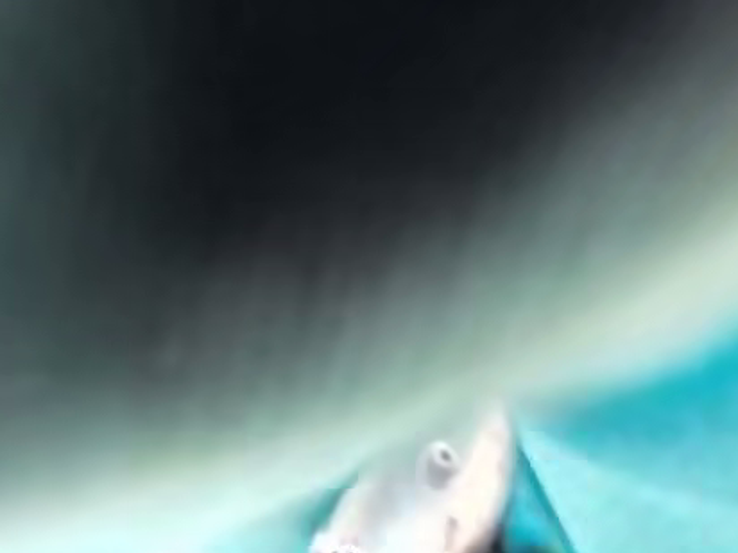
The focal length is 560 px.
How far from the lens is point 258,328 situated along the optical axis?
0.232 ft

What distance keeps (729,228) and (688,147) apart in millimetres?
18

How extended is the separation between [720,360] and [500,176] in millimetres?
70

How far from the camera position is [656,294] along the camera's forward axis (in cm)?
7.7

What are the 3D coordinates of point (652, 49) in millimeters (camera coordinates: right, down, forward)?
(57, -45, 121)

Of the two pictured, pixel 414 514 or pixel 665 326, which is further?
pixel 414 514

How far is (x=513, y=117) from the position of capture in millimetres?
125

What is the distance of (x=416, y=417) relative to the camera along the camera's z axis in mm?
74

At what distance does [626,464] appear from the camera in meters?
0.072

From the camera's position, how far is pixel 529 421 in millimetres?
73

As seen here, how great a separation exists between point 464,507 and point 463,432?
0.60 inches

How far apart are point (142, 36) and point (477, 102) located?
0.077 metres

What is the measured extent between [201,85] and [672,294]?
0.064 m

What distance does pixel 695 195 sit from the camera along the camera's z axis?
0.121 m

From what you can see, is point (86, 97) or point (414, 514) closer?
point (86, 97)

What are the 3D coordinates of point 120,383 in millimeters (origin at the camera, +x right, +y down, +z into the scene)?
(-34, 15, 75)

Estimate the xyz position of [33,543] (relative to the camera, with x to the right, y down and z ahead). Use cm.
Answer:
(-5.1, 4.1, 8.1)

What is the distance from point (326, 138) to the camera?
67 mm

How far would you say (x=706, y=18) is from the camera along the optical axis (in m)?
0.119

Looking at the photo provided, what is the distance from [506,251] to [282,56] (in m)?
0.073
